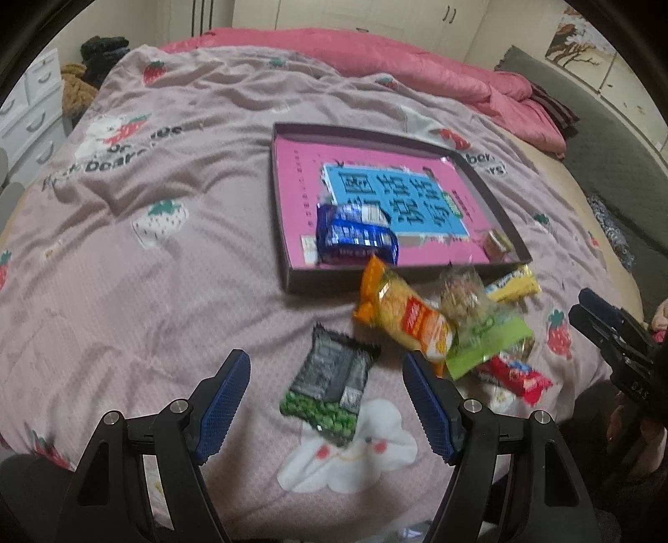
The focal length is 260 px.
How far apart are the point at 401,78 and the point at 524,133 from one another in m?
0.70

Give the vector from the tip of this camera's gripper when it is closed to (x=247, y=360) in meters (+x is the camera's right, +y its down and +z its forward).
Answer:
(-0.038, 0.000, -0.016)

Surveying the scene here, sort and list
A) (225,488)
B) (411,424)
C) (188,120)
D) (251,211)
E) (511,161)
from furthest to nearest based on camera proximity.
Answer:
(511,161), (188,120), (251,211), (411,424), (225,488)

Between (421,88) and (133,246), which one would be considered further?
(421,88)

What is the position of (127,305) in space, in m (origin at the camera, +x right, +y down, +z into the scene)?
(-0.158, 0.016, 0.157)

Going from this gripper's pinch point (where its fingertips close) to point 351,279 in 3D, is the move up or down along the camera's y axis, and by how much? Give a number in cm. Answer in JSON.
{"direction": "up", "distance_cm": 4.0}

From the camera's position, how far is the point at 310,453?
14.3 centimetres

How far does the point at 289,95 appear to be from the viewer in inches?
14.23

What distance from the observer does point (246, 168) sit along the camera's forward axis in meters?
0.26

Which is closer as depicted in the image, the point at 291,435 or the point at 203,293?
the point at 291,435

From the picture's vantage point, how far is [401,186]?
0.983 feet

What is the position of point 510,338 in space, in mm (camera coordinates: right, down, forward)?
(141, 40, 160)

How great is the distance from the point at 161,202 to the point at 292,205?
0.466 feet

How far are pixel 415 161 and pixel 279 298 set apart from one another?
0.30m

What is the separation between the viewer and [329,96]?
0.38 m

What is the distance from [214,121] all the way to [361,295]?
1.042 feet

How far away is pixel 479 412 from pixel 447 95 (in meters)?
0.97

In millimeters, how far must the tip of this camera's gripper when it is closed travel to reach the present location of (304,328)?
56

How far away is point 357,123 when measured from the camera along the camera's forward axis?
36.4cm

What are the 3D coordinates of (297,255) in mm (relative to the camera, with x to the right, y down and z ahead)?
(-26, -25, 213)

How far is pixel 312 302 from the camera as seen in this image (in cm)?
19.7

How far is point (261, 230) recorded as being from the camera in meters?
0.22

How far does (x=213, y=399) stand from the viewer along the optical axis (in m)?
0.08

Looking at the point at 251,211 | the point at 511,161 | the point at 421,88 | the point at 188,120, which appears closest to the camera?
the point at 251,211

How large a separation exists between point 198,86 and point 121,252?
0.39m

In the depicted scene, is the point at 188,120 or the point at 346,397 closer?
the point at 346,397

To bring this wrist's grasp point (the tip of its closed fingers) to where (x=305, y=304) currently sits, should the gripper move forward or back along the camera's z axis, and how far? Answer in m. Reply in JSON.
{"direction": "forward", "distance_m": 0.065}
